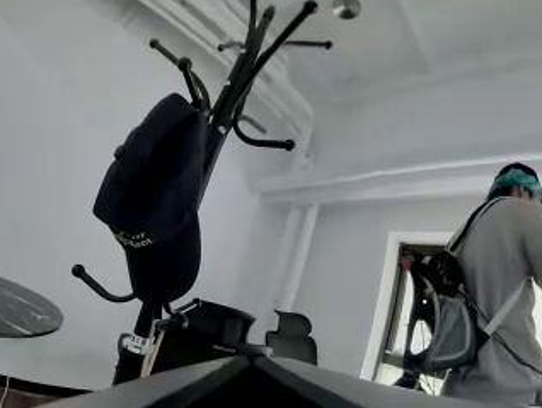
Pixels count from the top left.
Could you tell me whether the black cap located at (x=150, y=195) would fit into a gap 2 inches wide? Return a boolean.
False
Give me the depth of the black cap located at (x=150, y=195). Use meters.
Depth: 0.279 meters.
